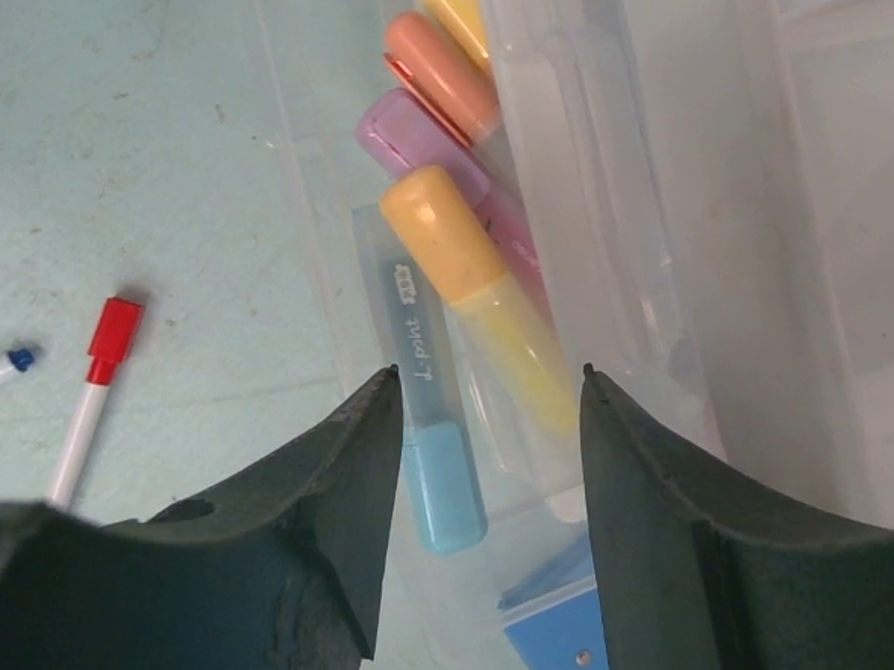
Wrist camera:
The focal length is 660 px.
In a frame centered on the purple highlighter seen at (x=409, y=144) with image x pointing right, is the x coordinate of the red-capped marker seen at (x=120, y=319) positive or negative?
Negative.

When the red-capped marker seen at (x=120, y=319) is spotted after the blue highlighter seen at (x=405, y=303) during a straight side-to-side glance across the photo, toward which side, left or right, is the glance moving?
Left.

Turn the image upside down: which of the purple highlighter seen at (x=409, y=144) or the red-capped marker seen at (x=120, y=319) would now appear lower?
The purple highlighter.

